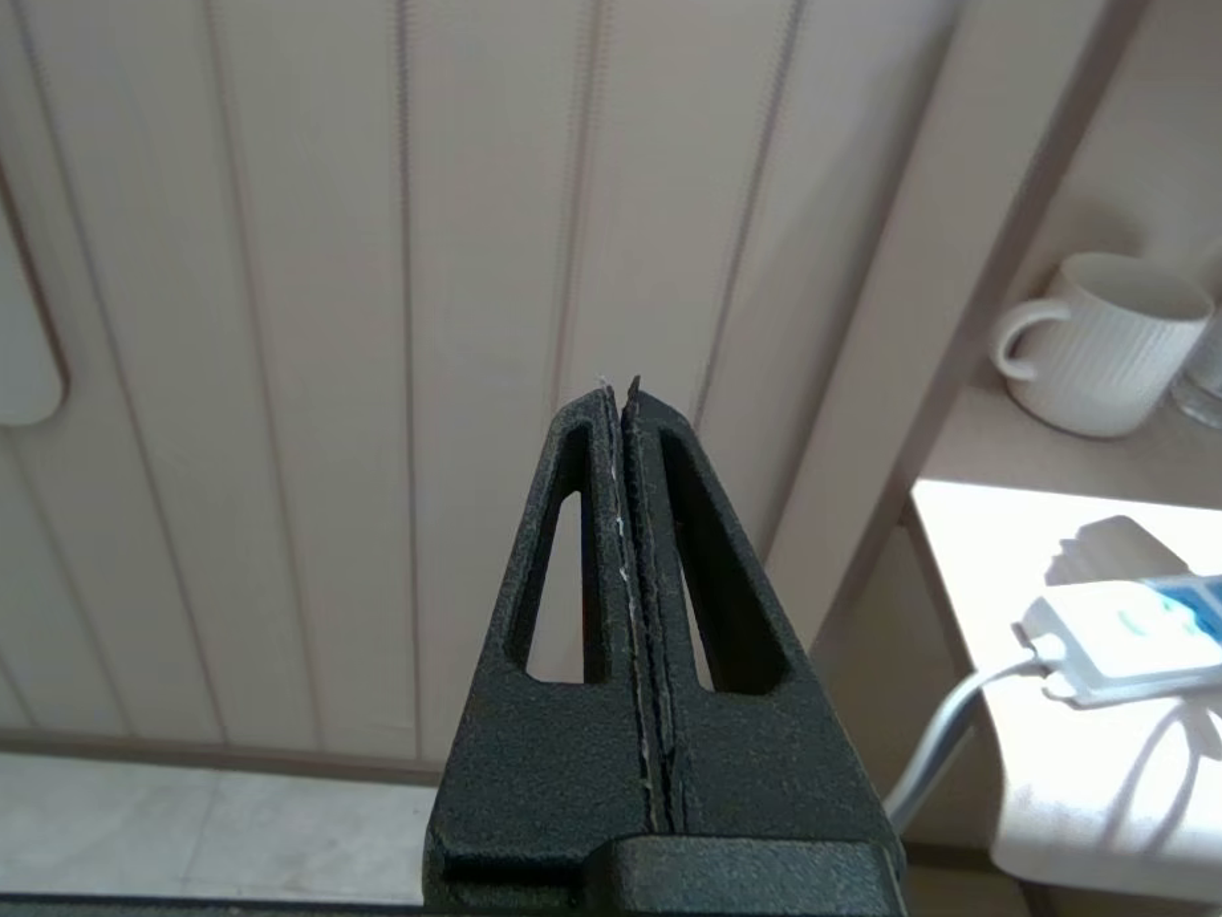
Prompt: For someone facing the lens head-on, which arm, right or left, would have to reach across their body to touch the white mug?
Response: Right

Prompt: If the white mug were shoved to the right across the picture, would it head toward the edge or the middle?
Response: The edge

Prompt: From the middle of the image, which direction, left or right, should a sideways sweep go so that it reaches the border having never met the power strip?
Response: Left

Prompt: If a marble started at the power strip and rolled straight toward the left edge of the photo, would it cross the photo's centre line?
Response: Yes

